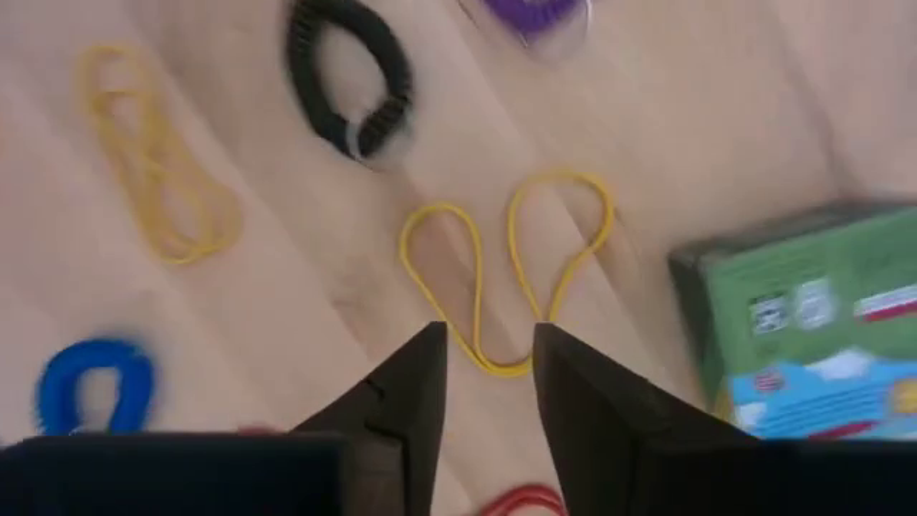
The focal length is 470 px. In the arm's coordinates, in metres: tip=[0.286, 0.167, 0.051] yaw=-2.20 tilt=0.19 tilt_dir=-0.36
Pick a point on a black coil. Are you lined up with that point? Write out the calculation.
Black coil: at (393, 63)
Where the gripper would land: (491, 281)
Offset right in the image ≈ -0.033 m
Offset up in the image ≈ 0.075 m
Image right, in the arm's axes = (cos(yaw), sin(yaw)) = (cos(-2.20), sin(-2.20)) = (-0.589, -0.808)
Image up, in the arm's axes = (-sin(yaw), cos(yaw)) = (0.808, -0.589)
Move = offset right · image right + offset up · image up = -0.033 · (-0.589, -0.808) + 0.075 · (0.808, -0.589) = (0.080, -0.018) m
Goal = tip + move = (0.286, 0.167) + (0.080, -0.018) = (0.366, 0.149) m
Distance to move = √(0.080² + (-0.018)²) = 0.082 m
Lined up (within 0.02 m)? 0.082 ≥ 0.02, so no
